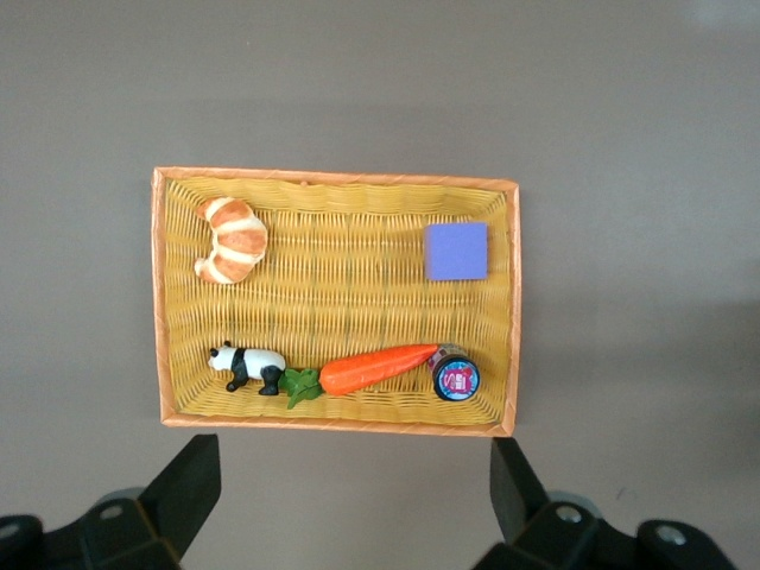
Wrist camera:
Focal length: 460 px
Which side, right or left, should the arm veer to avoid clipping the orange-and-white striped croissant-shaped toy?
Right
For someone behind the camera facing the same way, is the orange-and-white striped croissant-shaped toy on their right-hand side?
No
